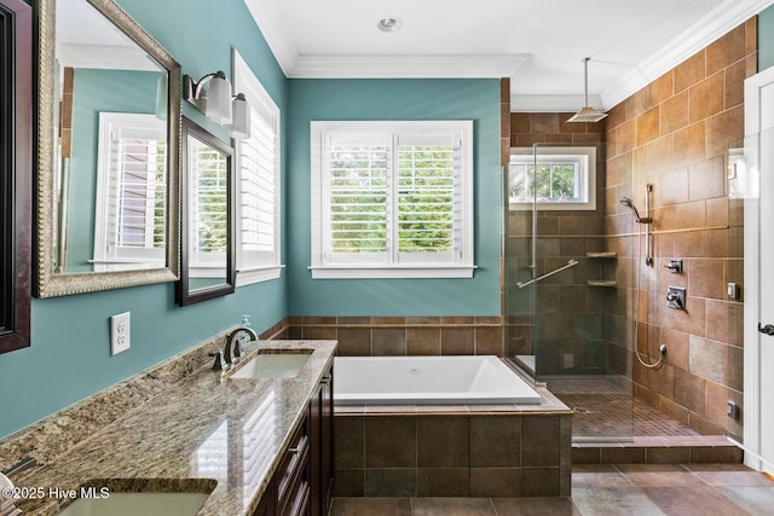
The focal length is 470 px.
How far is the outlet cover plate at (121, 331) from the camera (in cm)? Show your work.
Opposite edges: (120, 313), (121, 353)
Physical size: about 11.4 cm
Size in the image = sqrt((121 - 120)^2 + (353 - 313)^2) = 40 px
Depth = focal length * physical size / size in the image = 470 * 11.4 / 40 = 133.9 cm
